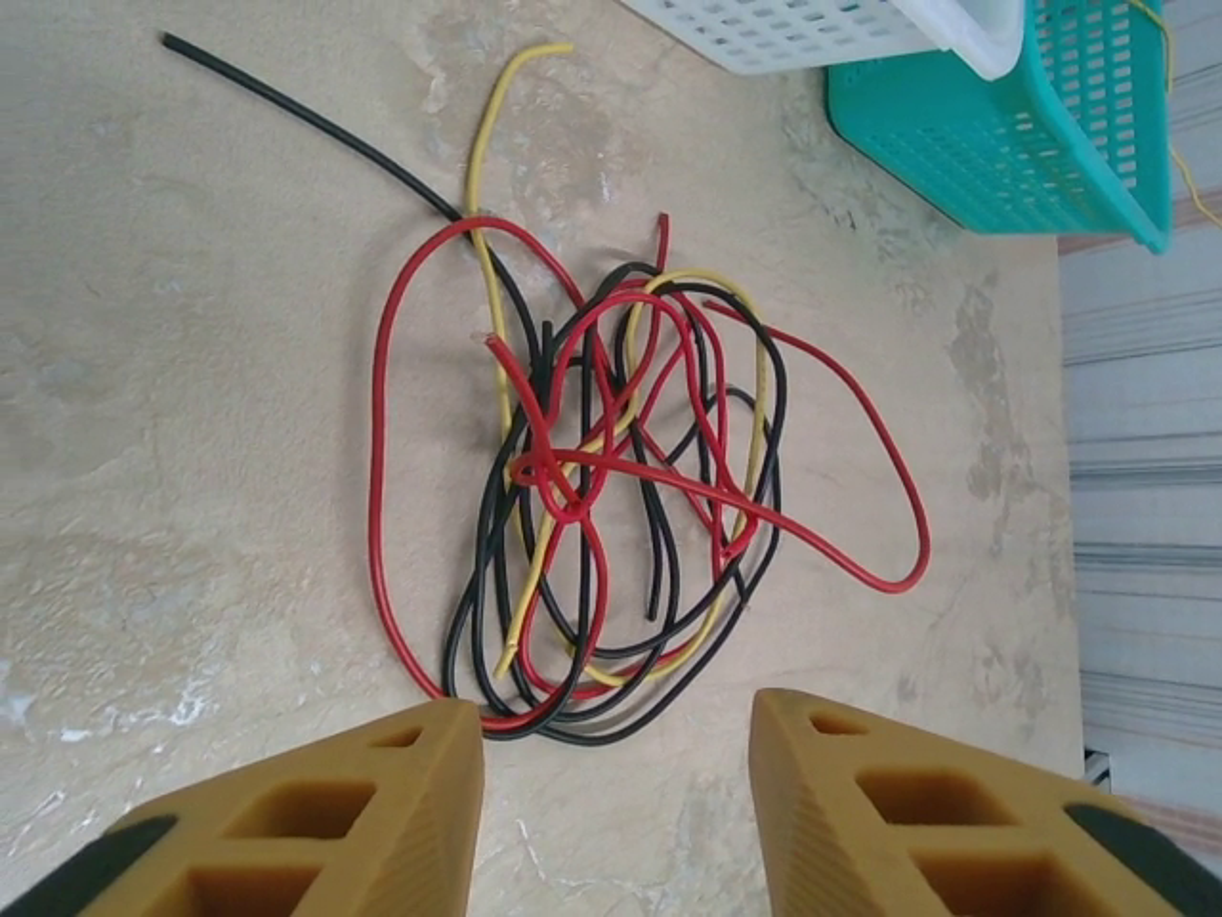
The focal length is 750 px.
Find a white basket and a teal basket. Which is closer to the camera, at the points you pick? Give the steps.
White basket: pixel (749, 37), depth ≈ 27.9 cm
Teal basket: pixel (1054, 148), depth ≈ 32.8 cm
Compare the depths: 27.9 < 32.8
Closer: white basket
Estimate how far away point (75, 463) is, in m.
0.156
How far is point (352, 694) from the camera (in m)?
0.194
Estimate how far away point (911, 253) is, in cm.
44.1
